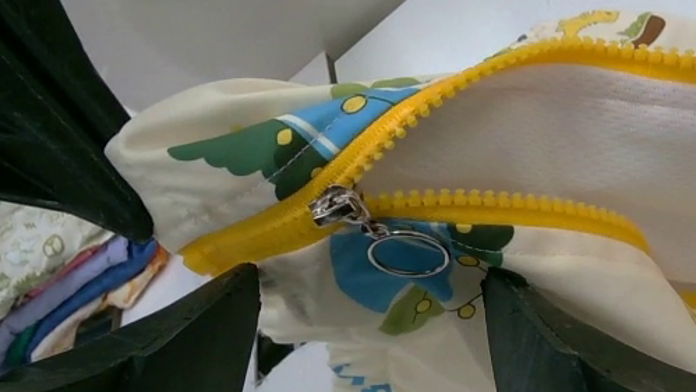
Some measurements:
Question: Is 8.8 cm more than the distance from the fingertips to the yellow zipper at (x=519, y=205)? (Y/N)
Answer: Y

